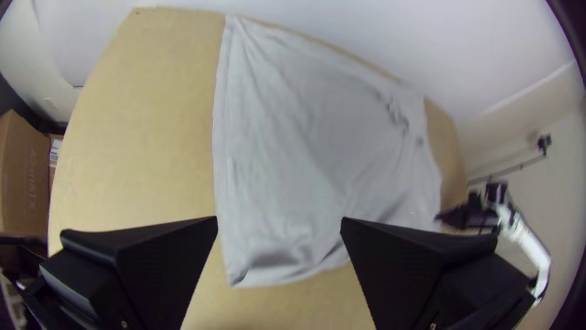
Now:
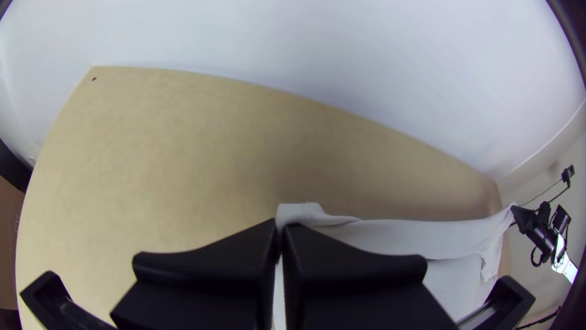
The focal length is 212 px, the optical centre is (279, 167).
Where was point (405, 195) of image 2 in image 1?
[315, 71]
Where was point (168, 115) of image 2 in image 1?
[183, 27]
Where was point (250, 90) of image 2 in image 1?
[225, 17]
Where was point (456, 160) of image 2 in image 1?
[387, 75]
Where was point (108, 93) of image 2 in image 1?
[149, 19]
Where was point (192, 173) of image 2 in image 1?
[194, 46]
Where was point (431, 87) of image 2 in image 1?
[342, 14]
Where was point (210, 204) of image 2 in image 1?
[200, 56]
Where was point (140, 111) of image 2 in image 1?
[169, 26]
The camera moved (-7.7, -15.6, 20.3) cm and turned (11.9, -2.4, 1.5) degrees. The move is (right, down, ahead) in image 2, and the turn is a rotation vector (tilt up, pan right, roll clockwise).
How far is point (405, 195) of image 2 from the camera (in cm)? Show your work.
Match in image 1: (315, 71)
Lens distortion: too large to triangulate
Estimated depth ≈ 24.6 cm
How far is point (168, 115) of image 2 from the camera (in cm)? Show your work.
Match in image 1: (183, 27)
Lens distortion: too large to triangulate
Estimated depth ≈ 18.6 cm
